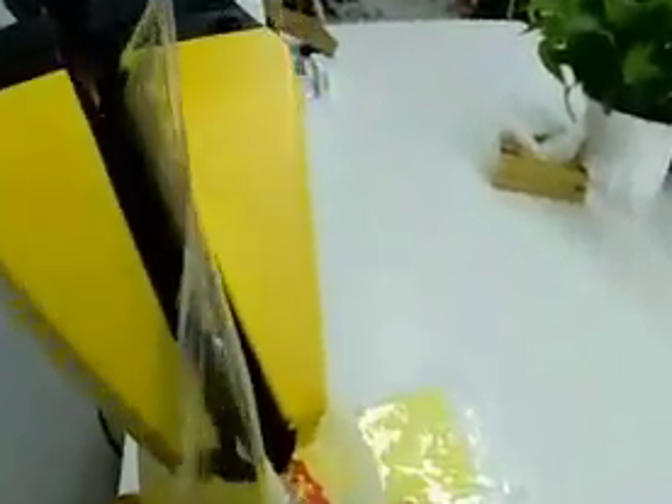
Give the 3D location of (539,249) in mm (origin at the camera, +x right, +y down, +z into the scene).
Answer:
(241, -4, 574)

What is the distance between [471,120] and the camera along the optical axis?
903mm

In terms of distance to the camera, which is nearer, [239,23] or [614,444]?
[239,23]

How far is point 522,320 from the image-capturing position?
1.588 ft

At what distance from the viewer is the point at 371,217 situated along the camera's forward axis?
0.64 metres

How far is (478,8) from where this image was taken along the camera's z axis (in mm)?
5110

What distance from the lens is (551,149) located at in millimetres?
648

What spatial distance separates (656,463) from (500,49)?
128.0 centimetres

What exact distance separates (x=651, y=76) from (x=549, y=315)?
31.4 centimetres

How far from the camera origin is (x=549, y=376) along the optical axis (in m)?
0.42

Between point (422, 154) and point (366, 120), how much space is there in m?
0.17

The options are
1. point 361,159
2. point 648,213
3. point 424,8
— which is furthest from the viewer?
point 424,8

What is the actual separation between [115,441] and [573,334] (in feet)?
1.42

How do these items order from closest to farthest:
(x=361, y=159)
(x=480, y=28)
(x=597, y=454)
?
(x=597, y=454)
(x=361, y=159)
(x=480, y=28)

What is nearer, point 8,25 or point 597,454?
point 8,25

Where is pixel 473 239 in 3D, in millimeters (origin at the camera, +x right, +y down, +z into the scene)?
(164, -15, 596)

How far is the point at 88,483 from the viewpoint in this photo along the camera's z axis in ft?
1.12

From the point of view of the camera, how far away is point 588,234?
599mm

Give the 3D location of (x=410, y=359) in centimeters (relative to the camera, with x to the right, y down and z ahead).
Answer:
(6.8, 9.5, 45.0)

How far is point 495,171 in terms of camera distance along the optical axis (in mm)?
682

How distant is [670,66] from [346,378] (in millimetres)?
540

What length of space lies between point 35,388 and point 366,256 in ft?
1.21

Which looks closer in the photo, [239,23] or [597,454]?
[239,23]
